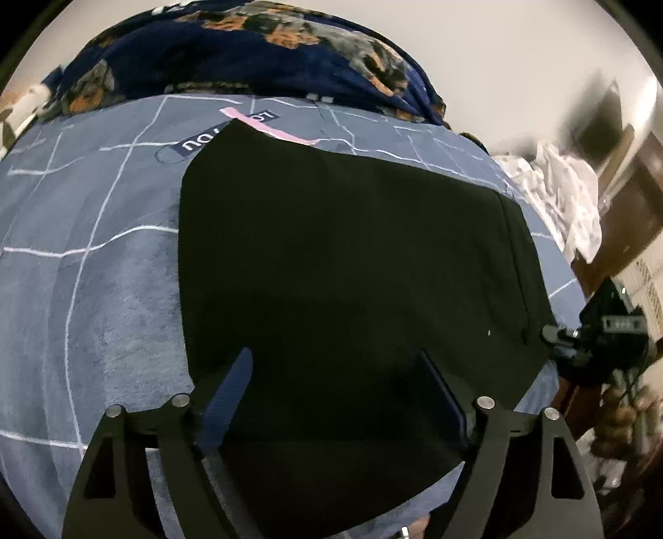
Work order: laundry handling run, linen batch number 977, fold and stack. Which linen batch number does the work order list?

Batch number 977

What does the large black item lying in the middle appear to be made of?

Fabric

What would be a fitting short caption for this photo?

Robot gripper over dark cloth on a bed

Give me the range from the camera to pixel 243,225. Give it in centimetres. No need to be exact. Digits only.

14

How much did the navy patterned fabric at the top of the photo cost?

The photo gives no way to tell what it cost.

